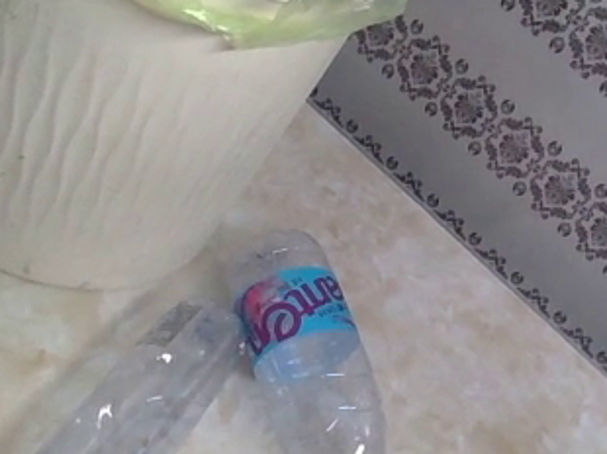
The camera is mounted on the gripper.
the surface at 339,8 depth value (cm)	36.5
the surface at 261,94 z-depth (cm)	40.5
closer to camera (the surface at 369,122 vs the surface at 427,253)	surface at 427,253
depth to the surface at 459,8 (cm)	71.6
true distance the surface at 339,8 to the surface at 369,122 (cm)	45.9
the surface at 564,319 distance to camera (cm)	76.6
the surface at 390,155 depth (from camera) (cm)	81.9
